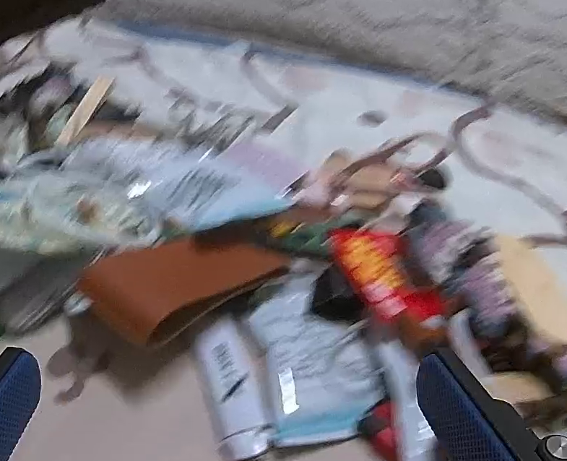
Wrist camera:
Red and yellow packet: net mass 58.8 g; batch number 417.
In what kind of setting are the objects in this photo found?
They lie in a cluttered pile on a pale surface, beside a white patterned fabric.
Say which is nearer to the lens: the surface at (513, 300) or the white tube @ (235, 398). Return JSON.
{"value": "white tube @ (235, 398)"}
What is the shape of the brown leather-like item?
It is a flat, roughly rectangular form folded over with a rounded bend.
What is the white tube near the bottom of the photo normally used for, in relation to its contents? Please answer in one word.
Dispensing
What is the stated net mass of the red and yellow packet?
58.8 g
Between the surface at (513, 300) and the white tube @ (235, 398), what's the distance, in centimeters? Return JSON.
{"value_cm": 15.1}
Using depth, how far is the brown wallet @ (184, 290) from the red packet @ (379, 282), in centimeters? Return JSON.
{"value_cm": 9.7}
